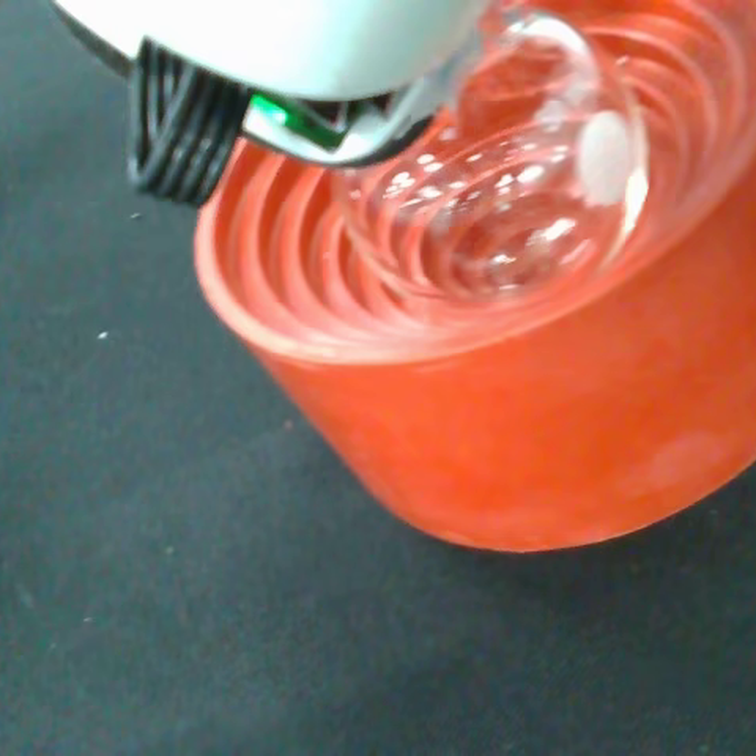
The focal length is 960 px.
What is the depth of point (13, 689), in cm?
18.1
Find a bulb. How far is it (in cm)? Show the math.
Position in the image: (566, 205)
Edge pixels: (400, 290), (620, 75)
Span in pixels = sqrt((620 - 400)**2 + (290 - 75)**2) = 308 px
Actual span ~ 4.5 cm
Distance from the camera = focal length * actual span / span in pixels = 960 * 4.5 / 308 = 14.0 cm
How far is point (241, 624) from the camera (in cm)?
16.9
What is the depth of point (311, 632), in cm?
16.3
